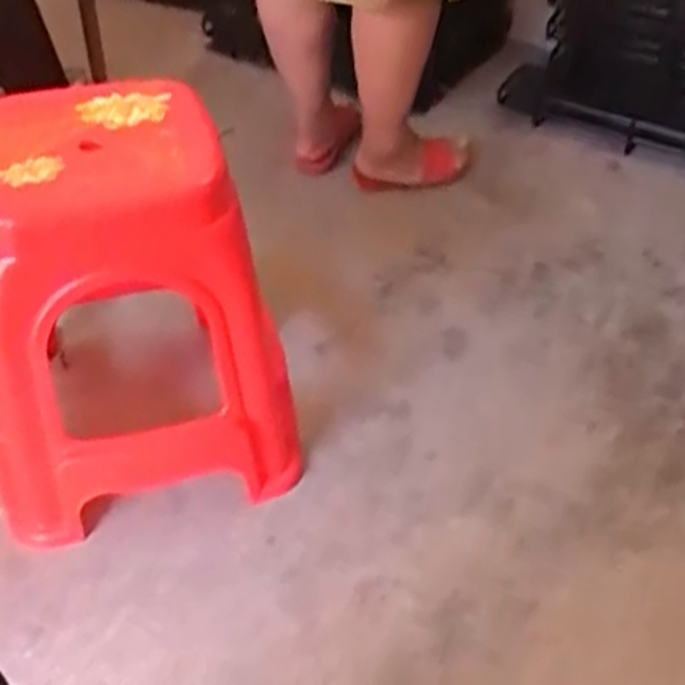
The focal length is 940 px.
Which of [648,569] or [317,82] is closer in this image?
[648,569]

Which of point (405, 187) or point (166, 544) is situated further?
point (405, 187)

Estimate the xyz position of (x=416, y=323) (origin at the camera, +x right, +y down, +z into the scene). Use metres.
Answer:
(0.140, -0.036, 1.777)

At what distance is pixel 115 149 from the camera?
114.9cm

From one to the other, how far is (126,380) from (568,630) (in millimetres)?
836

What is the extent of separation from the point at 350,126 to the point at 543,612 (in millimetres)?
1194

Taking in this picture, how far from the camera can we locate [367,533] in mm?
1233

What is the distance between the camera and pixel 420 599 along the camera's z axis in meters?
1.21

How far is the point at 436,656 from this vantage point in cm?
112.2

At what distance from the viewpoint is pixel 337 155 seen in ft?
6.83

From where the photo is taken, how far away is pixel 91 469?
1228mm

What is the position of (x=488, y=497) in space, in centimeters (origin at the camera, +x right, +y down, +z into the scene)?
(21.8, 23.2, 139.9)

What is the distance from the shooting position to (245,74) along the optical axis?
2.46 meters

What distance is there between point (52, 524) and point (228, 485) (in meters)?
0.24

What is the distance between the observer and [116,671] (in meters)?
1.17

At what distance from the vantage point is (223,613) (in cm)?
120.8

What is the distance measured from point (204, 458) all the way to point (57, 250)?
12.55 inches

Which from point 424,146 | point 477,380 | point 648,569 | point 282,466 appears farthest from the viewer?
point 424,146

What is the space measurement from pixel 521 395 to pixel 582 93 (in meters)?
1.28

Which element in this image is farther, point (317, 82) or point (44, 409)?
point (317, 82)

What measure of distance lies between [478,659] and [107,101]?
0.84 metres

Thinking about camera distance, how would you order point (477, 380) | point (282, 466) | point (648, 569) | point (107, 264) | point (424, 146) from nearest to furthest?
point (107, 264) < point (648, 569) < point (282, 466) < point (477, 380) < point (424, 146)

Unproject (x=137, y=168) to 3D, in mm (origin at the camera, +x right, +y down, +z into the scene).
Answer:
(-240, -204, 1118)
